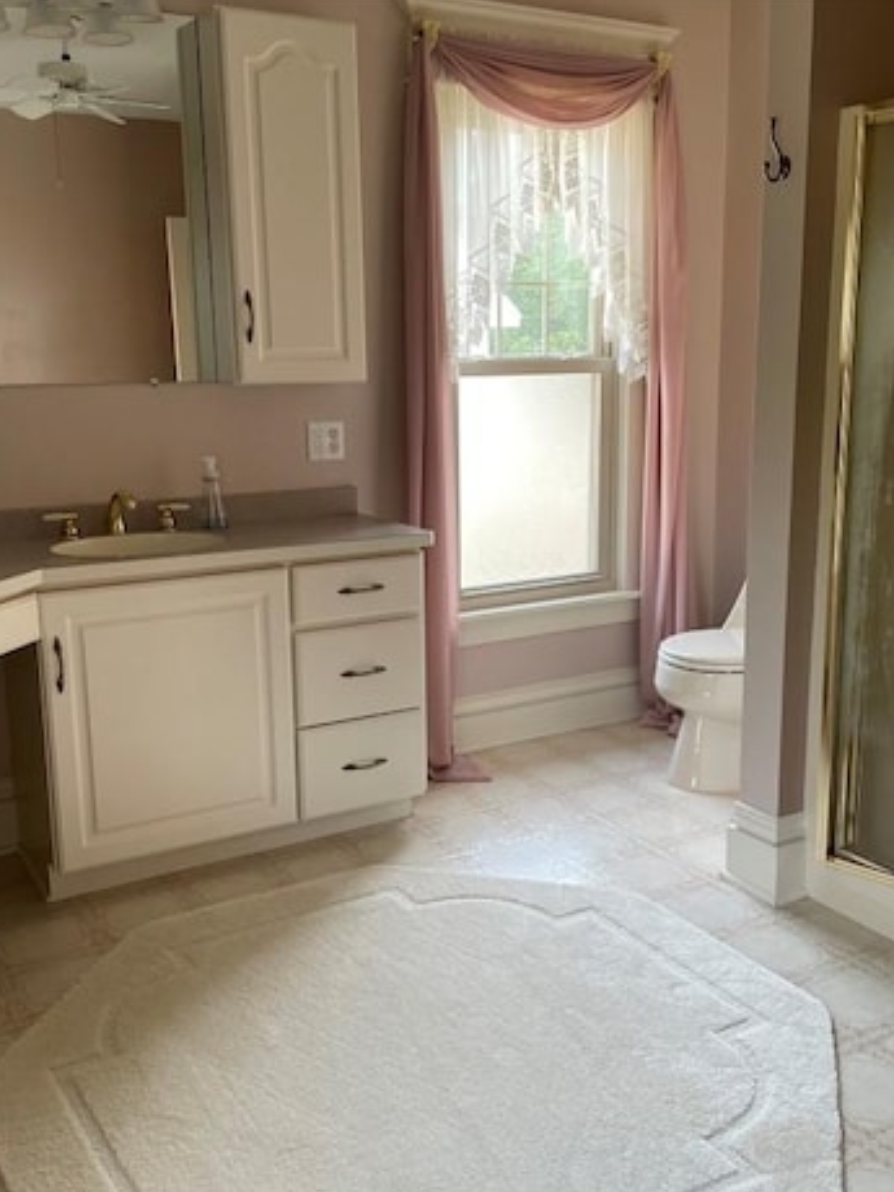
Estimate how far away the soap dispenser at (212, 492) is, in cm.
329.3
